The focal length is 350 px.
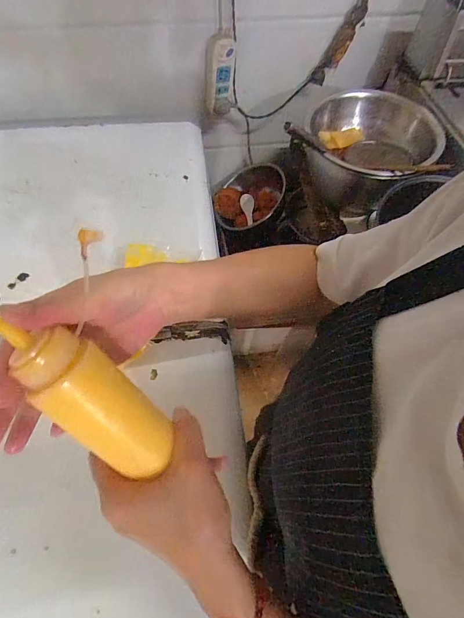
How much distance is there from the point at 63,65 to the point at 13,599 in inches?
39.26

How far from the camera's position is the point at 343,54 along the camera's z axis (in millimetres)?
789

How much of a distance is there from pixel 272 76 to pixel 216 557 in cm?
93.7

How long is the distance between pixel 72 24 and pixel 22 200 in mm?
402

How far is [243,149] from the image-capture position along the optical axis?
39.65 inches

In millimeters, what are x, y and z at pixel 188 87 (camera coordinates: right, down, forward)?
(-109, -552, 871)

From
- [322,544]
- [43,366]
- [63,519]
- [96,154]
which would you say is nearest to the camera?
[43,366]

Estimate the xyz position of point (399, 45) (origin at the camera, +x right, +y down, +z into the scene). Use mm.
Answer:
(376, -590, 783)

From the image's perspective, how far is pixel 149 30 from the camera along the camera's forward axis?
74.3 cm

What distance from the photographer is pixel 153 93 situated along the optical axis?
87.7cm

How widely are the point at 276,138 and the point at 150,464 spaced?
3.095ft

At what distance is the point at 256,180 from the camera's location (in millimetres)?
1038

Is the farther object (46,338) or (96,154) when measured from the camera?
(96,154)

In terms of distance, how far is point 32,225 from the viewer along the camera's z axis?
648 mm

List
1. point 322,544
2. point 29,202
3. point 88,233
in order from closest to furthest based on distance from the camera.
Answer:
point 88,233 → point 322,544 → point 29,202

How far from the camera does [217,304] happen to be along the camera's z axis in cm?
32.0

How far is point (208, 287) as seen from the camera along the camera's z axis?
0.312 metres

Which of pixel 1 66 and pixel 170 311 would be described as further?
pixel 1 66

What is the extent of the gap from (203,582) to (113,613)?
0.264m

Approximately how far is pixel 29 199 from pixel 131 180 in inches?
7.94

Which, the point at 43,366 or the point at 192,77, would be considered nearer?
the point at 43,366

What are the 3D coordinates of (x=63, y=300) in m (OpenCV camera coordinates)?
(-0.104, -0.005, 0.216)

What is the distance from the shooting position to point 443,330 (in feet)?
0.650
